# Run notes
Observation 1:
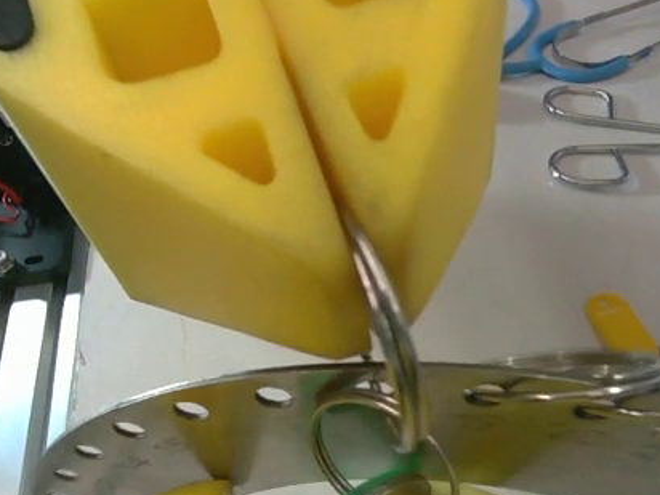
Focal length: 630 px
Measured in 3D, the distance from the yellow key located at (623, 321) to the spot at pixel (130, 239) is 30.2 cm.
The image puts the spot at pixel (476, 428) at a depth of 8.0 cm.
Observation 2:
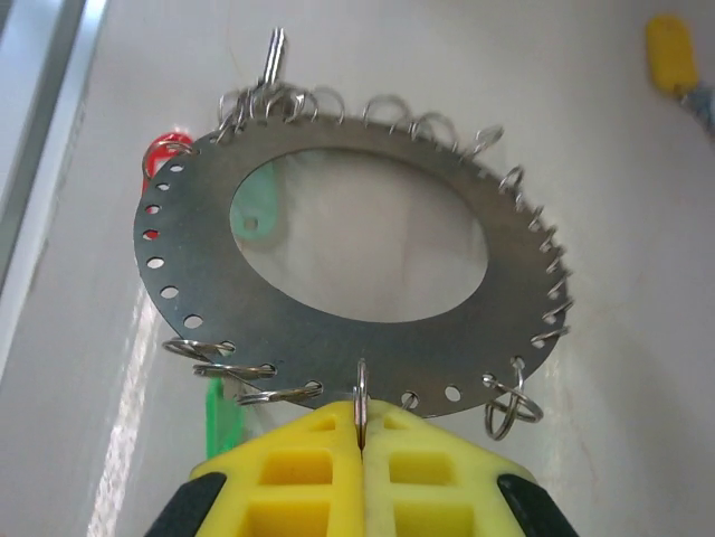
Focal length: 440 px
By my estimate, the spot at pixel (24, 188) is 17.6 cm from the camera.
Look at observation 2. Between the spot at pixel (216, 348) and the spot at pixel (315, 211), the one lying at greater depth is the spot at pixel (315, 211).
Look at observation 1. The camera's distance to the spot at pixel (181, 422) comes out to 8.1 cm.
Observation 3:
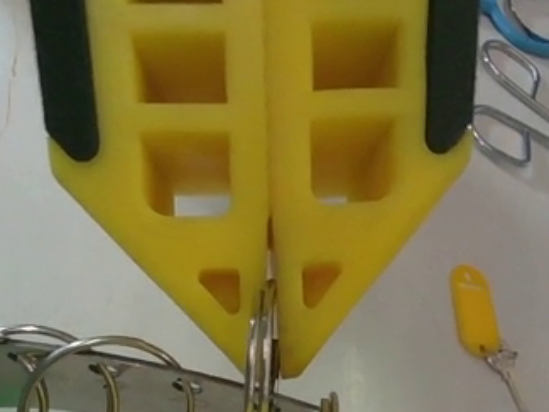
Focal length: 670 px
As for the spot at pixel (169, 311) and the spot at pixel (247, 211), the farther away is the spot at pixel (169, 311).
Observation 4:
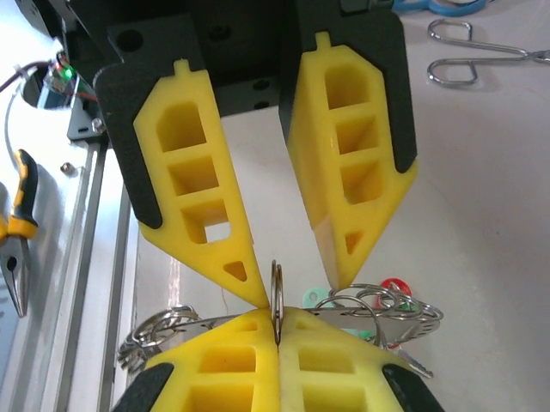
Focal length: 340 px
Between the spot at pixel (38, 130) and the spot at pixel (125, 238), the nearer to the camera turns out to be the spot at pixel (125, 238).
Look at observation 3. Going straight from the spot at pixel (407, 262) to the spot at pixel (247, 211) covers 24.1 cm.
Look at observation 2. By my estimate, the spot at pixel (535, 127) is 20.5 cm from the camera.
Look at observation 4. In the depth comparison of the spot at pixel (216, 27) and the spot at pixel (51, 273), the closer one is the spot at pixel (216, 27).
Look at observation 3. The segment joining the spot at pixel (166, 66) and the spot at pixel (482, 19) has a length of 40.6 cm.
